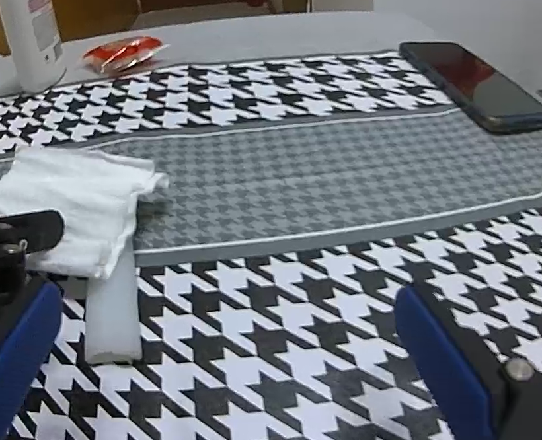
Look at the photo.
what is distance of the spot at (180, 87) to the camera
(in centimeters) 32.2
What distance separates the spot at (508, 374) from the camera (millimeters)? 71
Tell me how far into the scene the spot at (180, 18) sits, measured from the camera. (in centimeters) 300.6
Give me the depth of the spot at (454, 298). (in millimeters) 165
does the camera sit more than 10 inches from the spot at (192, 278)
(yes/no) No
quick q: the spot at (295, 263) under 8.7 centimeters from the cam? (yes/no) No
